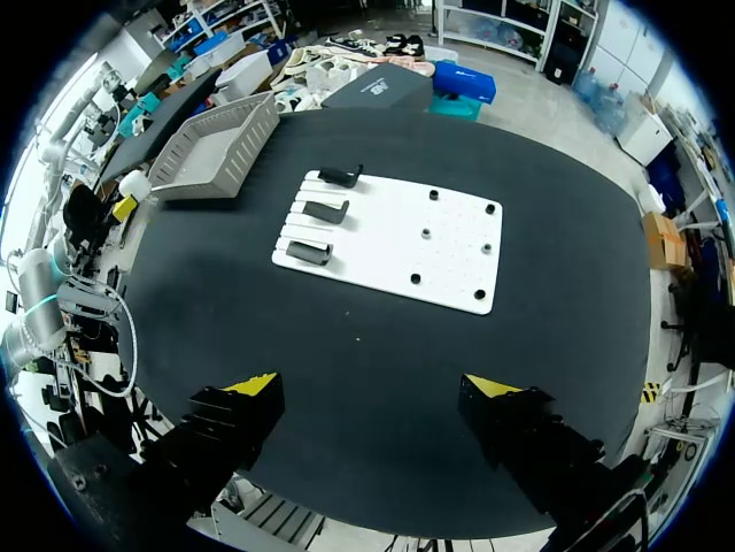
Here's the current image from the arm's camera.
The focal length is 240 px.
Operator: Distance from camera: which is greater, the spot at x=539, y=367 or the spot at x=192, y=192? Use a full sentence.
Robot: Of the spot at x=539, y=367 and the spot at x=192, y=192, the one with the larger depth is the spot at x=192, y=192.
Operator: Next, the distance between the spot at x=288, y=138 and the spot at x=287, y=470. (in centimeters) Use a full sentence.
Robot: A string stretched from the spot at x=288, y=138 to the spot at x=287, y=470 would measure 57.6 cm.
Operator: Which one is more in the foreground, the spot at x=271, y=289 or the spot at x=288, y=138? Use a full sentence.
Robot: Of the spot at x=271, y=289 and the spot at x=288, y=138, nearest the camera position is the spot at x=271, y=289.
Operator: Say the depth of the spot at x=418, y=131. (in centimeters) Use a full sentence.
Robot: The spot at x=418, y=131 appears at a camera distance of 34.9 cm.
Operator: Tell me the distance from the viewpoint to the spot at x=287, y=470. (in centimeters) Tell me briefly.
Robot: The spot at x=287, y=470 sits 26.5 cm from the camera.
Operator: camera to the spot at x=183, y=220 distance pls
(in centimeters) Use a full sentence.
Robot: The image puts the spot at x=183, y=220 at a depth of 39.3 cm.
